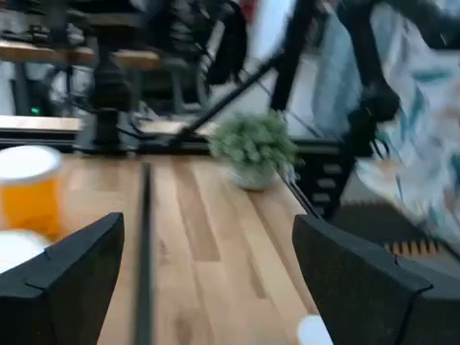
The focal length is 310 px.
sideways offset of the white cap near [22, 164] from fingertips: 12 centimeters to the left
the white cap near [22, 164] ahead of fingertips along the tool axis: 10 centimeters
